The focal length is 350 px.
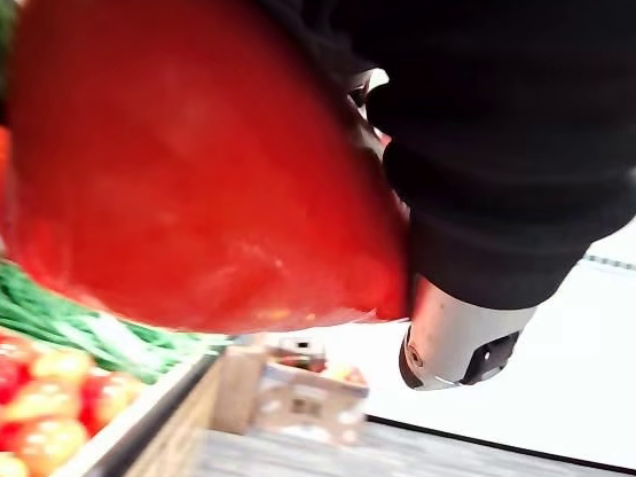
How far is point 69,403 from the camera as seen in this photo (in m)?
0.316

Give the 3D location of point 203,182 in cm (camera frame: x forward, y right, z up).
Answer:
(5.4, -1.8, 0.8)

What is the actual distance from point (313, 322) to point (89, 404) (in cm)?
36.5

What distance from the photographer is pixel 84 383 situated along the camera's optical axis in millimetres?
351

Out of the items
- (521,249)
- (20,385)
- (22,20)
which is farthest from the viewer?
(20,385)

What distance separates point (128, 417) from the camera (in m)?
0.324

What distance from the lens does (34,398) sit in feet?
0.979

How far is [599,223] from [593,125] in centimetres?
2.3

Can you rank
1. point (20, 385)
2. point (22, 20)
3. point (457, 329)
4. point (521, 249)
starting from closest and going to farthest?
1. point (22, 20)
2. point (521, 249)
3. point (457, 329)
4. point (20, 385)

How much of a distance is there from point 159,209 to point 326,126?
32mm

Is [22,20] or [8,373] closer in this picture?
[22,20]

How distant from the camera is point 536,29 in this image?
41 millimetres

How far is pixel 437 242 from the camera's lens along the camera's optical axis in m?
0.077

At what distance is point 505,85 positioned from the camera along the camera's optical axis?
4.7 centimetres

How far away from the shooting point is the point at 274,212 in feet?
0.204

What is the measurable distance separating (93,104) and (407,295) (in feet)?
0.272

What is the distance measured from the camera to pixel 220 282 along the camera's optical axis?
0.207 feet

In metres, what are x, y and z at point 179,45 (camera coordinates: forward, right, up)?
(0.046, -0.018, 0.025)

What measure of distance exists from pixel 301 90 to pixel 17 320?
540mm

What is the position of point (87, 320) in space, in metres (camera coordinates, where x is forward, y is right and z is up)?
(0.476, -0.322, -0.115)

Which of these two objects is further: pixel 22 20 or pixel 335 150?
pixel 335 150

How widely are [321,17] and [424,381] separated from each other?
111mm

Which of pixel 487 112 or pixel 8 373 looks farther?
pixel 8 373
